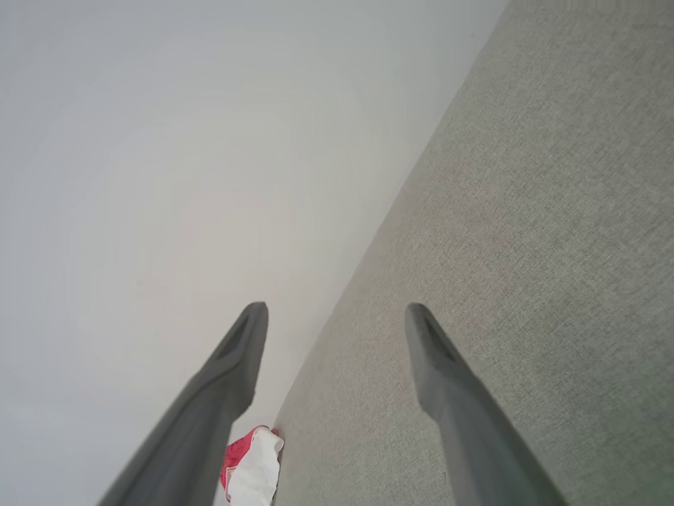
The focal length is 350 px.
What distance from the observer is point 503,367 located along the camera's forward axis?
0.171 metres

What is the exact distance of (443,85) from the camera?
514 millimetres

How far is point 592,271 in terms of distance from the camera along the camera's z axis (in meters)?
0.145

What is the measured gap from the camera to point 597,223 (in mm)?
150

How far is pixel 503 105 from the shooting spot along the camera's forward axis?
0.246 metres

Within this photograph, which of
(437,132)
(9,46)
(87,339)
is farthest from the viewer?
(87,339)

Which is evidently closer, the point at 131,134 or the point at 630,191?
the point at 630,191

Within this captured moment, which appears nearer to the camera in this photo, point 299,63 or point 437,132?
point 437,132

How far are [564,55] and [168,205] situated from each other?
0.577m

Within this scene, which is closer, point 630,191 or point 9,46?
point 630,191

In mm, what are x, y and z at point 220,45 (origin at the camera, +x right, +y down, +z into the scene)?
(-156, -276, 476)

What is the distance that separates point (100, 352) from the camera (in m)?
0.778

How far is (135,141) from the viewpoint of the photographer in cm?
53.6

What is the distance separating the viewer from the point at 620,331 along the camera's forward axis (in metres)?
0.128

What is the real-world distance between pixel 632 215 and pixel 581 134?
0.055m

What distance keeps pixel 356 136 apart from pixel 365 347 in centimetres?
35.2

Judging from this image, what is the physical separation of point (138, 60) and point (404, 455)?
0.567 meters

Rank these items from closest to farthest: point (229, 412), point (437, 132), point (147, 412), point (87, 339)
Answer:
point (229, 412)
point (437, 132)
point (87, 339)
point (147, 412)

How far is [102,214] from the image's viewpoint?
598mm

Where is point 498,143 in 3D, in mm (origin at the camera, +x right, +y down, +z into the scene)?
(107, -73, 235)

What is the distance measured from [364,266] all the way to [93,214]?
0.496 meters

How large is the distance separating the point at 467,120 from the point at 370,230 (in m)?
0.358

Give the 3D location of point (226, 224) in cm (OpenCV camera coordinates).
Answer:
(-19.8, -5.1, 62.3)
